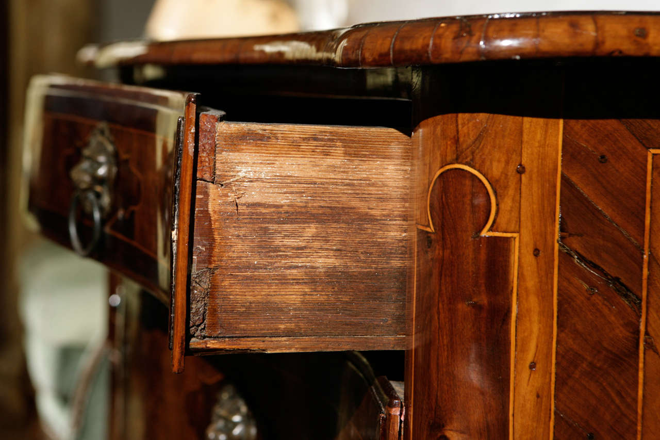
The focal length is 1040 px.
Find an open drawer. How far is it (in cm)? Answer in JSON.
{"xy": [228, 216], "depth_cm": 69.8}
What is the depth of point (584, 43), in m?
0.60
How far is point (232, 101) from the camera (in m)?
1.02
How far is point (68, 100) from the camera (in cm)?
98.9
